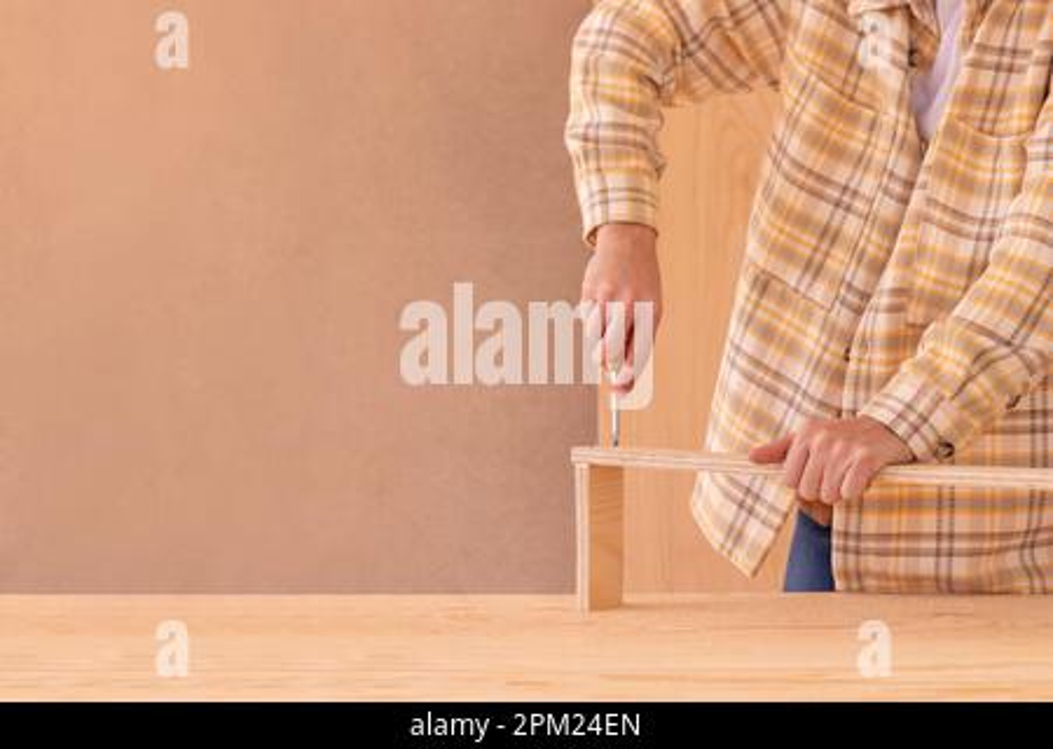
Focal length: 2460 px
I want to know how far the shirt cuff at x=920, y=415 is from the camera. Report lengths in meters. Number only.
2.31
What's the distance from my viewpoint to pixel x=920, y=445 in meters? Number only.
2.31
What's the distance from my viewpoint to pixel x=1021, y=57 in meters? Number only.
2.47
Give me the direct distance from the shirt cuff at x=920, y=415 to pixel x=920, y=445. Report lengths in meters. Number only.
0.03
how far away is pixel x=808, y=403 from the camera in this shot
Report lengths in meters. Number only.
2.55
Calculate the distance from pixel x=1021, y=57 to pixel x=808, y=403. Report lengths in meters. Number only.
0.41
